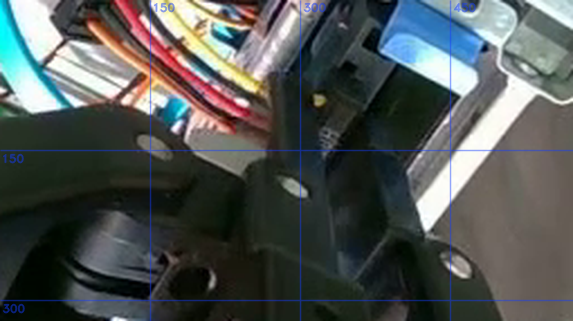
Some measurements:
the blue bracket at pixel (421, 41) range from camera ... 14 centimeters
